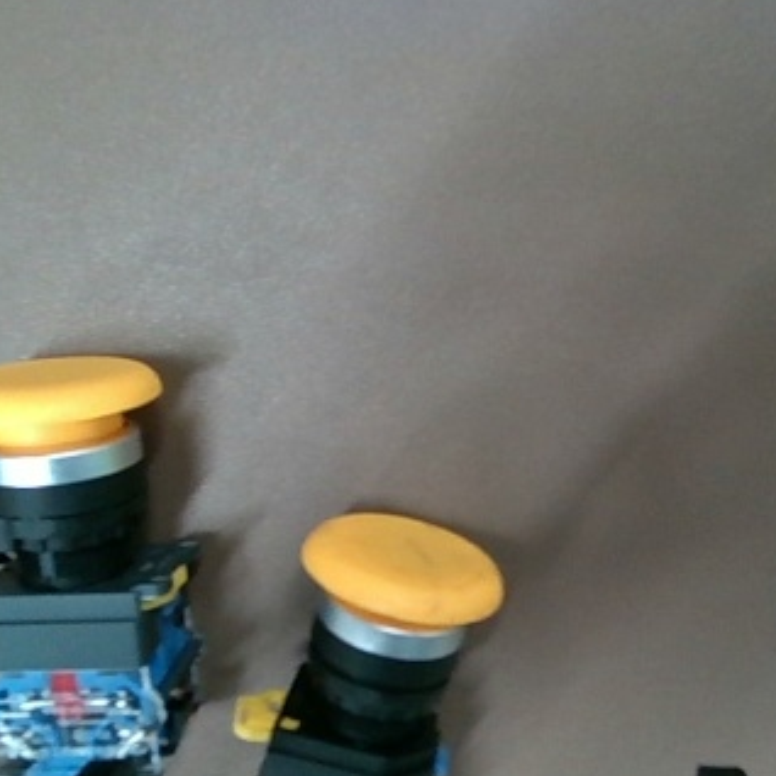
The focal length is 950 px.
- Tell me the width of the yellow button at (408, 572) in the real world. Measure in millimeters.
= 38
